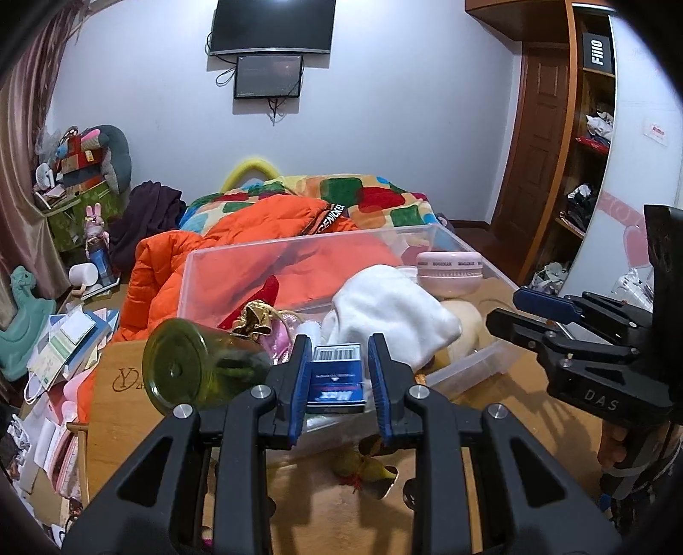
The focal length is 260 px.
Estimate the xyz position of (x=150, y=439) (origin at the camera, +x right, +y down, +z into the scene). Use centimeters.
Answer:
(-5.3, 4.5, 4.7)

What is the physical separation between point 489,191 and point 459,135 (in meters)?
0.704

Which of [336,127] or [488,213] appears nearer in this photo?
[336,127]

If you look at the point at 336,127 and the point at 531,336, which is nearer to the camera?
the point at 531,336

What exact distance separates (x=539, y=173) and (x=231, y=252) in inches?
91.12

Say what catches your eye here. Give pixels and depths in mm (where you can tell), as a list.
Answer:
- clear plastic bin [299,252]
- small blue box [337,378]: 112 mm
- wooden bench [115,410]
- gold bow [256,318]: 143 mm
- white cloth [393,308]: 152 mm
- green glass bottle [188,363]

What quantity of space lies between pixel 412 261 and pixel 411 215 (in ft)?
1.682

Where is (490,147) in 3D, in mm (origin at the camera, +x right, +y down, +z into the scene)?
(1335, -1153, 1870)

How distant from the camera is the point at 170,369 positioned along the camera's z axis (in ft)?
0.251

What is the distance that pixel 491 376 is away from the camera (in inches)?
8.03

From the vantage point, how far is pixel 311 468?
0.446 ft

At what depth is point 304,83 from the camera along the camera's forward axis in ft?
4.229

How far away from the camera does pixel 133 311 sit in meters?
0.321

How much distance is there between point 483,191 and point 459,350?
2.510m

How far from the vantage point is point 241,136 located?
1.380 metres

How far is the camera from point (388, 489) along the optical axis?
4.98 inches

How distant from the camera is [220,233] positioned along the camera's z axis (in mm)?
347

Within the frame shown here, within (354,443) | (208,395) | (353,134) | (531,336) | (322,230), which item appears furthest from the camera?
(353,134)
